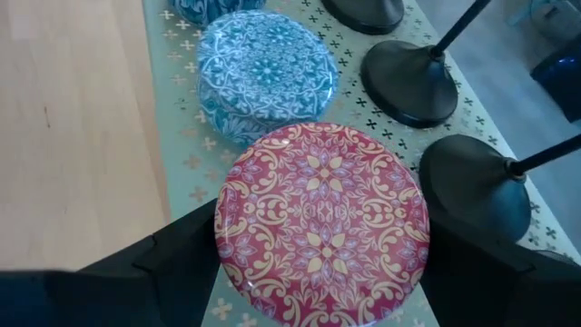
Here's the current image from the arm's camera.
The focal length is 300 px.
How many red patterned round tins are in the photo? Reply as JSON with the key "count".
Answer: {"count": 1}
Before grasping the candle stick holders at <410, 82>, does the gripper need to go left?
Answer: no
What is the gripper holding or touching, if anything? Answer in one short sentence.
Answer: The gripper is holding a round red tin with a floral pattern.
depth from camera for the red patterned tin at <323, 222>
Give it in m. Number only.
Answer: 0.082
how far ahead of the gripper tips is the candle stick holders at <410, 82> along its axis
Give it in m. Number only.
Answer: 0.092
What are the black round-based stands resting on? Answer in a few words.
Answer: A pale green patterned runner or mat
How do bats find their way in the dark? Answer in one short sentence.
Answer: Many bats make high-pitched calls and listen for the echoes.
